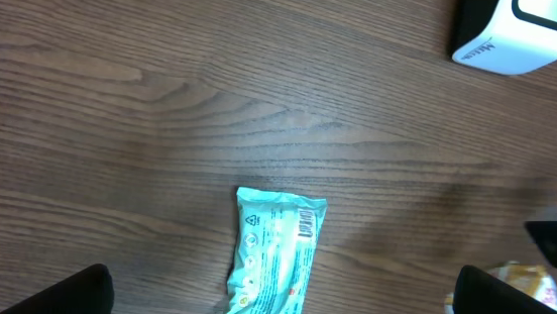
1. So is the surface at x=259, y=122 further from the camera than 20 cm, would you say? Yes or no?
yes
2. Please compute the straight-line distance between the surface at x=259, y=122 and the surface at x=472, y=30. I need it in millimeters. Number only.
216
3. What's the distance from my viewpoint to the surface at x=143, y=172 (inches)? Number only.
11.2
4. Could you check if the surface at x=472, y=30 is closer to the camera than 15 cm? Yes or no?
no
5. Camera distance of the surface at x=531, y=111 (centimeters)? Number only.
36.0
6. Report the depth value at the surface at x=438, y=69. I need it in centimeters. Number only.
33.8
